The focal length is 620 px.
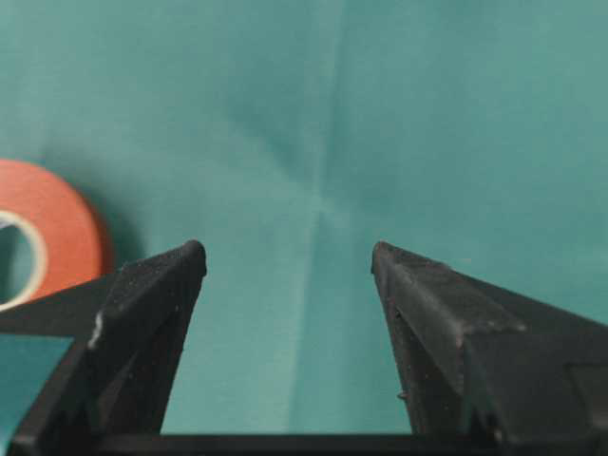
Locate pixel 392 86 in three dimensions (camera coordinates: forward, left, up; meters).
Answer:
(0.241, -0.036, 0.059)

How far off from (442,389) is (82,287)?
71mm

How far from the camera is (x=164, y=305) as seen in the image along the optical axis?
4.88 inches

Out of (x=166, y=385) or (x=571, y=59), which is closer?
(x=166, y=385)

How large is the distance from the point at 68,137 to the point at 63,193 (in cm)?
3.0

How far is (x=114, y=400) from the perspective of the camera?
0.12 m

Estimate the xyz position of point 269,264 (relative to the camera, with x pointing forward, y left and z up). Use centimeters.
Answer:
(23.2, 1.2, -1.0)

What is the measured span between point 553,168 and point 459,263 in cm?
5.2

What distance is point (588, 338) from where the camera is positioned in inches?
3.46

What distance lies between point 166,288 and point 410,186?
13.4 cm

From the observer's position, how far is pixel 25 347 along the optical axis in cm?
8.4

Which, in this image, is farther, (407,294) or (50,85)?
(50,85)

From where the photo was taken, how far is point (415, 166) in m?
0.24

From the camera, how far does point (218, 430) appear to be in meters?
0.23

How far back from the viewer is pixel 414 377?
0.12 m

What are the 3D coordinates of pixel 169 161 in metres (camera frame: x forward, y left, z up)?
(0.238, 0.050, 0.029)

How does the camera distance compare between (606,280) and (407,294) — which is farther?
(606,280)

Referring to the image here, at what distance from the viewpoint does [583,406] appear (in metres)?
0.08

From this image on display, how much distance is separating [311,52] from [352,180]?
0.05m

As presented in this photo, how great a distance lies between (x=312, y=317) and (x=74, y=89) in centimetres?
12.9

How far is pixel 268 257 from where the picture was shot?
233mm
